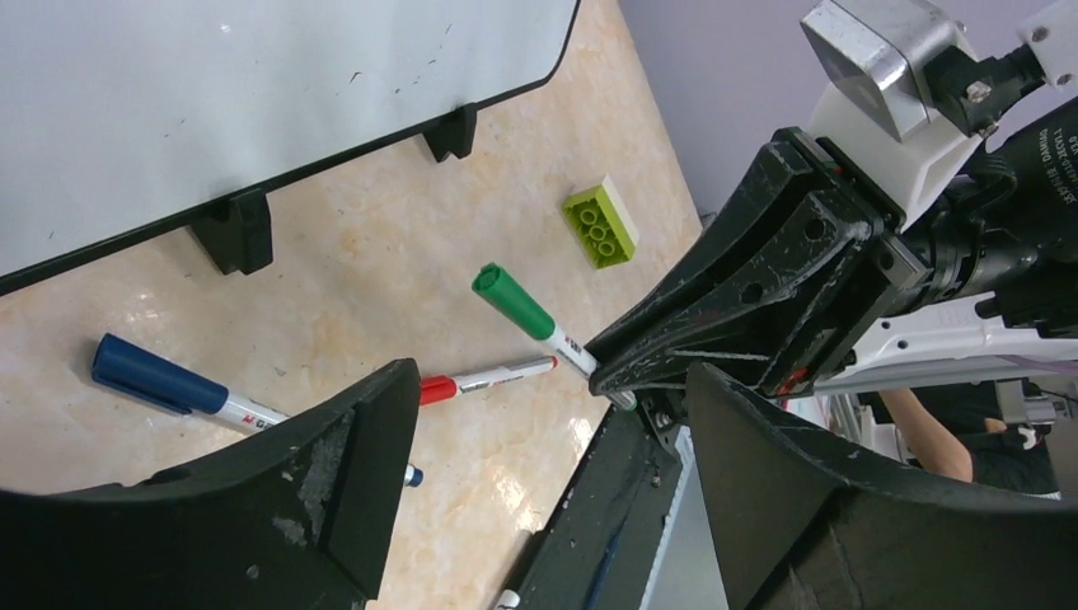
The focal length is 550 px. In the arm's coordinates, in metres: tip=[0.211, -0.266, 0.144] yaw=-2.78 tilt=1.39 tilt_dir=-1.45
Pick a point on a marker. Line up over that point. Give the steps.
Marker: pixel (496, 286)
Where the gripper would land: (290, 429)
Gap right in the image ~ 0.004 m
Gap up in the image ~ 0.035 m
Image right, in the arm's axes = (cos(yaw), sin(yaw)) = (cos(-2.78), sin(-2.78)) = (-0.935, -0.354)
Image up, in the arm's axes = (-sin(yaw), cos(yaw)) = (0.354, -0.935)
Move = gap right * image right + gap up * image up = 0.004 * (-0.935, -0.354) + 0.035 * (0.354, -0.935) = (0.009, -0.034) m
New position = tip + move = (0.211, -0.266) + (0.009, -0.034) = (0.220, -0.300) m
Distance to move = sqrt(0.009**2 + (-0.034)**2) = 0.035 m
Lined up before the move (within 0.02 m)? 0.035 >= 0.02, so no
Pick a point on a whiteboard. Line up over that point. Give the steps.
Whiteboard: pixel (173, 98)
Where the gripper would land: (290, 429)
Gap right in the image ~ -0.085 m
Gap up in the image ~ 0.079 m
Image right, in the arm's axes = (cos(yaw), sin(yaw)) = (cos(-2.78), sin(-2.78)) = (-0.935, -0.354)
Image up, in the arm's axes = (-sin(yaw), cos(yaw)) = (0.354, -0.935)
Move = gap right * image right + gap up * image up = -0.085 * (-0.935, -0.354) + 0.079 * (0.354, -0.935) = (0.107, -0.044) m
New position = tip + move = (0.211, -0.266) + (0.107, -0.044) = (0.318, -0.310) m
Distance to move = sqrt(0.107**2 + (-0.044)**2) = 0.116 m
Lined up before the move (within 0.02 m)? 0.116 >= 0.02, so no
